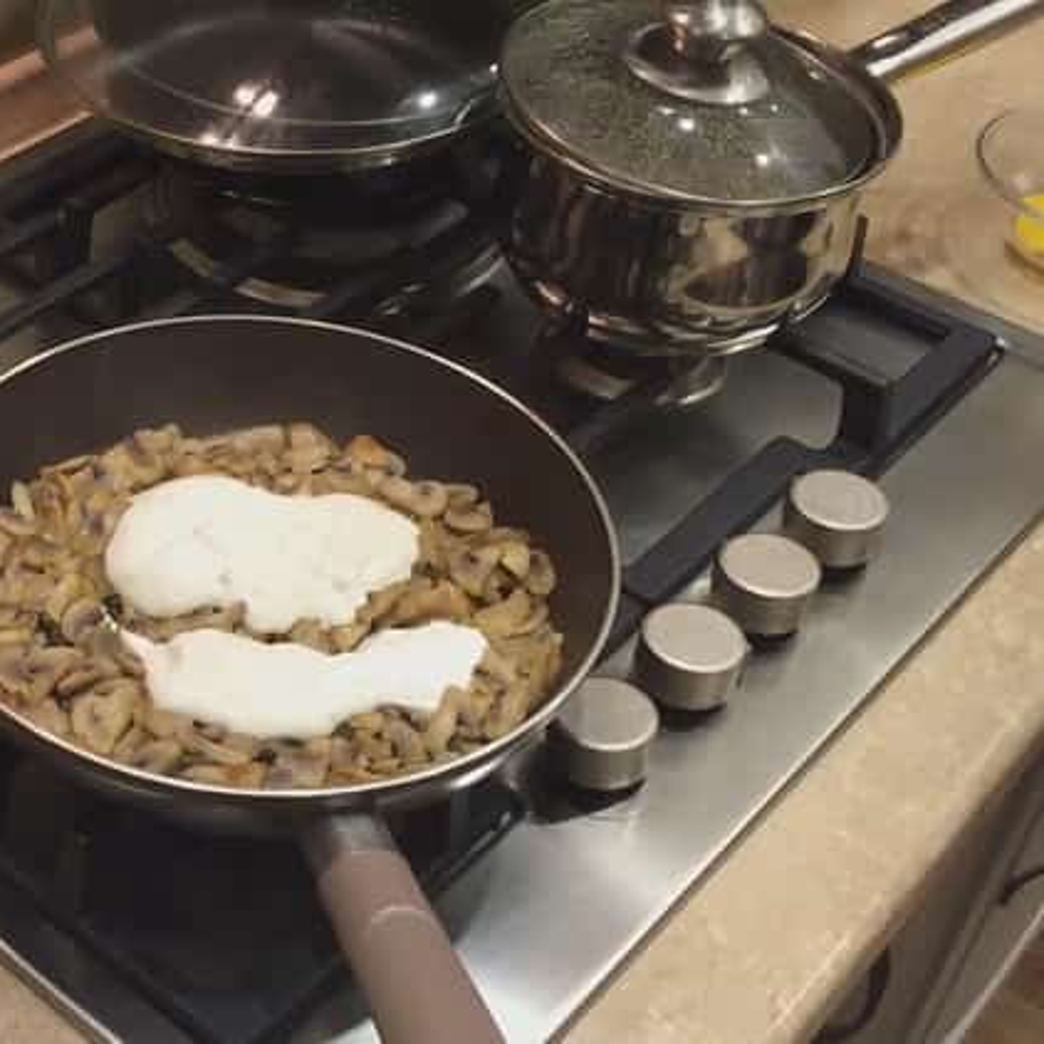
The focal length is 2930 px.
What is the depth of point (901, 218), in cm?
135.4
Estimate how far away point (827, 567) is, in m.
1.120
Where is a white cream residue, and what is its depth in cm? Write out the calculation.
Location: (305, 676)
Edges: (147, 686), (478, 661)
Size in pixels = √((478 − 147)² + (686 − 661)²) = 332 px
Physical size ≈ 11.3 cm
Depth = focal length × physical size ÷ size in pixels = 2930 × 11.3 ÷ 332 = 99.7 cm
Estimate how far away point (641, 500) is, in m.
1.175
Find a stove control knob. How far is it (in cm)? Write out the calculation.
Location: (688, 656)
Edges: (634, 651), (743, 661)
Size in pixels = √((743 − 634)² + (661 − 651)²) = 109 px
Physical size ≈ 3.9 cm
Depth = focal length × physical size ÷ size in pixels = 2930 × 3.9 ÷ 109 = 104.8 cm
